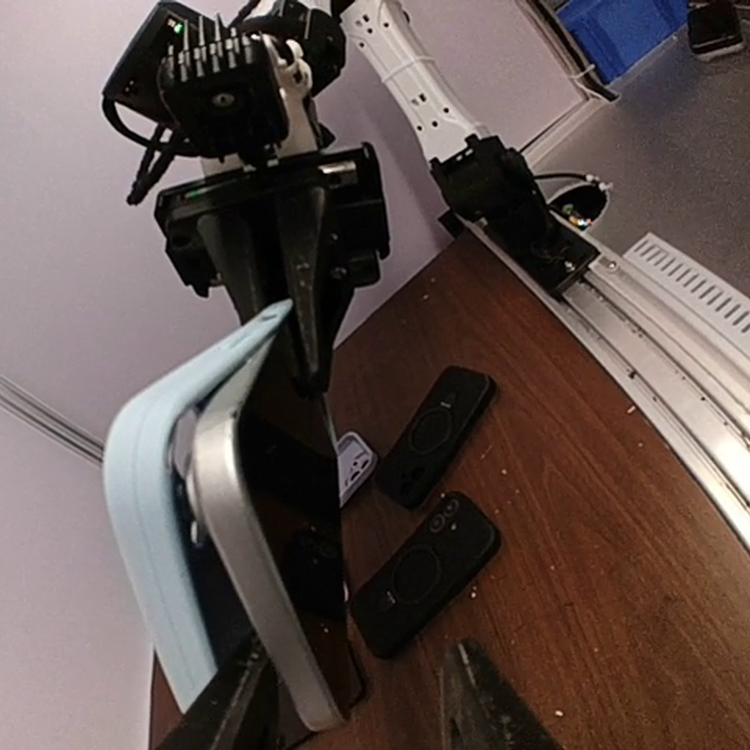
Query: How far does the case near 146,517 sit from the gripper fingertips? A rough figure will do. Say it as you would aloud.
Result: Five centimetres
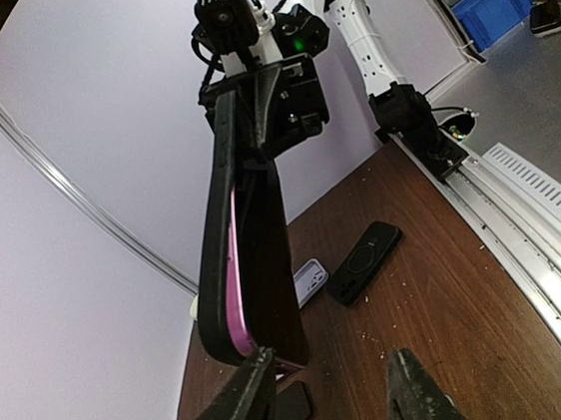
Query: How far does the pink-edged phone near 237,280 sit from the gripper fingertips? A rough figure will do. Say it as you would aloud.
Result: Five centimetres
